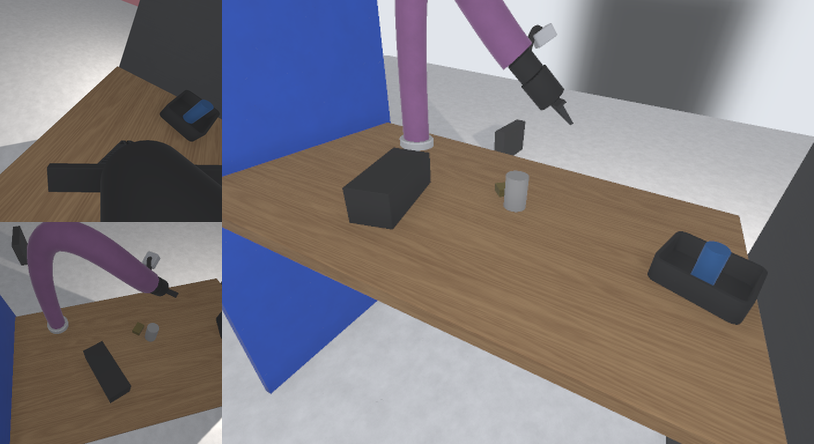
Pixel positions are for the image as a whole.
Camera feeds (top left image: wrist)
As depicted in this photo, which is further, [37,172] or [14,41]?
[14,41]

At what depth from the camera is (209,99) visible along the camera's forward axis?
0.510 metres

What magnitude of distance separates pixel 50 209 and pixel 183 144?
35.6 cm

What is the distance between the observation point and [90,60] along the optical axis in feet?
5.431

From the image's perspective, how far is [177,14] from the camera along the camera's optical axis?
0.398 m

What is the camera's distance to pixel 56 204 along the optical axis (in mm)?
228

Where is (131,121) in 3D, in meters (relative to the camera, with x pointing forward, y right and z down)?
(0.381, 0.057, 0.030)

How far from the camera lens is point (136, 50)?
1.701ft

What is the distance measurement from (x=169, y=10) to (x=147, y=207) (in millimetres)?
516

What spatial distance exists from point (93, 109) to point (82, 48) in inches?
67.72

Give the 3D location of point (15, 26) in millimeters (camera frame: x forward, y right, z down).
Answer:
(1769, -1410, -1245)

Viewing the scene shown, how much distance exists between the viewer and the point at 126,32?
7.997ft

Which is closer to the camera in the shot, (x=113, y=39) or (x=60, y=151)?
(x=60, y=151)

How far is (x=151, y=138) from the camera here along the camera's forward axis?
14.23 inches

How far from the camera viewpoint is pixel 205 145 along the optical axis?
390mm

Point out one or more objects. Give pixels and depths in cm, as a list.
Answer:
- tray [182, 110]: 45.5 cm
- cylinder [198, 111]: 38.6 cm

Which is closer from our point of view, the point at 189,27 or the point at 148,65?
the point at 189,27

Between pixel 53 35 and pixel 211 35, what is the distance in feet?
6.717
